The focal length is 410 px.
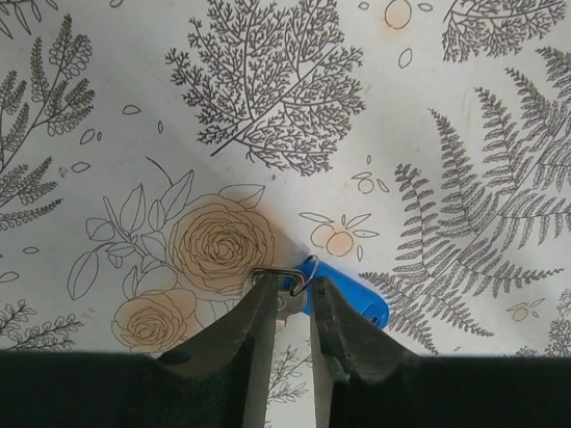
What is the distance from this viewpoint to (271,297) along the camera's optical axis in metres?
0.119

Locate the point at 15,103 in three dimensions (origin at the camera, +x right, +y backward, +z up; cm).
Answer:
(-8.0, -12.3, 3.3)

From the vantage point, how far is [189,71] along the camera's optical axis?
127mm

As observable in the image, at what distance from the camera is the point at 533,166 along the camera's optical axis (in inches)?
6.18

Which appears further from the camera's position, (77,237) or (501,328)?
(501,328)

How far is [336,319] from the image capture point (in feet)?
0.316

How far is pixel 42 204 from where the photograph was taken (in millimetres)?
134

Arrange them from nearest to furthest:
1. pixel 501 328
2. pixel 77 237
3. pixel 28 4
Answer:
pixel 28 4 → pixel 77 237 → pixel 501 328

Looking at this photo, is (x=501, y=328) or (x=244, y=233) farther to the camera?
(x=501, y=328)

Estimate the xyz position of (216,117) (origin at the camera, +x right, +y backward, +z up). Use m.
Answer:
(-0.022, -0.133, 0.031)

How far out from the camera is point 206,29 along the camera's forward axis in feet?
0.408

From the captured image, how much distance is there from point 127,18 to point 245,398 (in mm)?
110

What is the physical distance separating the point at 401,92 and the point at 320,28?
35mm

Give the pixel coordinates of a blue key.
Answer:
[353, 293]

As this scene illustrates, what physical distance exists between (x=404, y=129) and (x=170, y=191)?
0.277 feet

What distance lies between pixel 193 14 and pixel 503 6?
0.102 metres

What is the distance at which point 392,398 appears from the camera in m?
0.035

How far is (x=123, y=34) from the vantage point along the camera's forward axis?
12.2 cm
